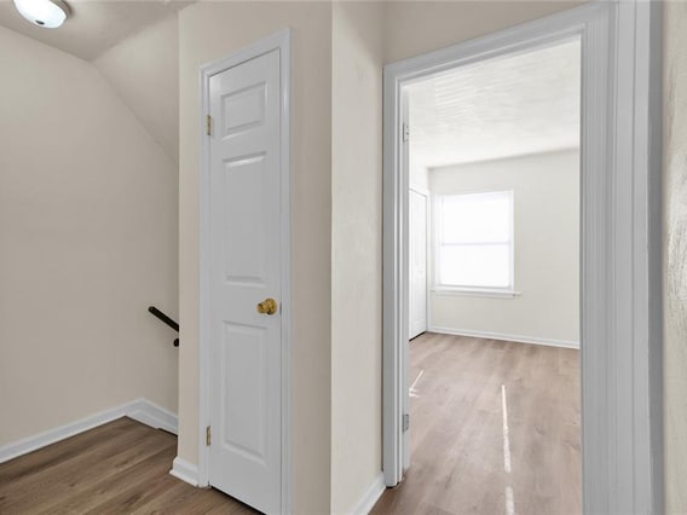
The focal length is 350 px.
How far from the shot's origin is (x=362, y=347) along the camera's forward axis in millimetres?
1699

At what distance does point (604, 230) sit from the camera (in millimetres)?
1343

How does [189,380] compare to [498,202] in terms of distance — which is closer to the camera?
[189,380]

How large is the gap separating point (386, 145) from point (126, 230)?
203cm

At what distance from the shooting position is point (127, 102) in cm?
254

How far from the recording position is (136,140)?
2.58 meters

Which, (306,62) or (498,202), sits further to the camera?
(498,202)

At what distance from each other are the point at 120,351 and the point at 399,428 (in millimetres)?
2093

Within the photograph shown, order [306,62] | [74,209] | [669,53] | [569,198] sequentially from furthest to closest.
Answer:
1. [569,198]
2. [74,209]
3. [306,62]
4. [669,53]

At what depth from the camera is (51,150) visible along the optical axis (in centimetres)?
224

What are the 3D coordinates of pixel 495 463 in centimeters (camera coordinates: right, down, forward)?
(89, 121, 212)

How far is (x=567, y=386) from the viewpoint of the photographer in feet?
11.0

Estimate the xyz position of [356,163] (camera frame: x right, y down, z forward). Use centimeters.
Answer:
(6, -43, 163)

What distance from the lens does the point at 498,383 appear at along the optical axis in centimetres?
342

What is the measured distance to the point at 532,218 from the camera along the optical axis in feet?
16.2

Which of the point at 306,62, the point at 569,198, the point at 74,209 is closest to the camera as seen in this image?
the point at 306,62

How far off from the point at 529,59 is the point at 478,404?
103 inches

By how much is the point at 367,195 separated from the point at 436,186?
410cm

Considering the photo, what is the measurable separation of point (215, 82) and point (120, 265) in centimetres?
160

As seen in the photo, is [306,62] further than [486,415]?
No

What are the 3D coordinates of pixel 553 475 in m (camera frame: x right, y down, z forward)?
(1.17, 1.22, 2.03)

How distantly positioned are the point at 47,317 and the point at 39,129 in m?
1.21

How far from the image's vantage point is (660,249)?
0.33 m
